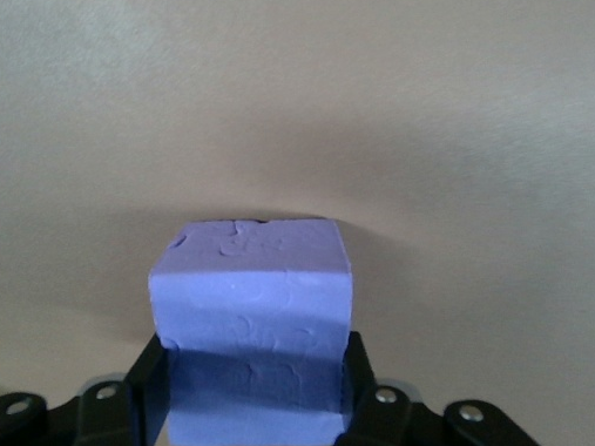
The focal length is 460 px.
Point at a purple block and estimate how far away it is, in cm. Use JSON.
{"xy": [250, 295], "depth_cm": 13.5}
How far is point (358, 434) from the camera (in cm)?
9.4
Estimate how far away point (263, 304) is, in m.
0.14
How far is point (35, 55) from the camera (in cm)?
17.4
